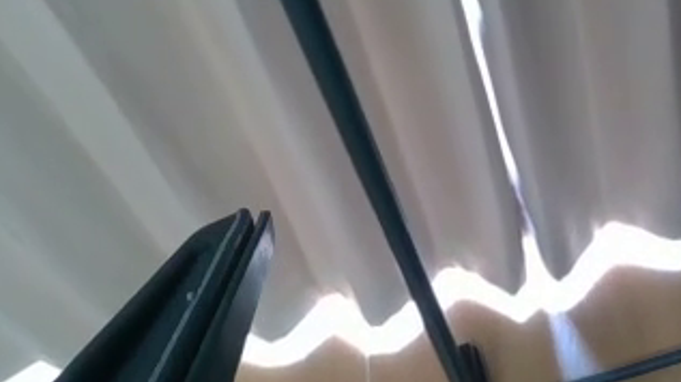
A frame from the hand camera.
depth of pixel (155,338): 16.3 cm
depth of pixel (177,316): 16.9 cm
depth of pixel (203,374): 16.1 cm
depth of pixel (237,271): 19.1 cm
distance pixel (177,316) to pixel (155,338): 0.8 cm
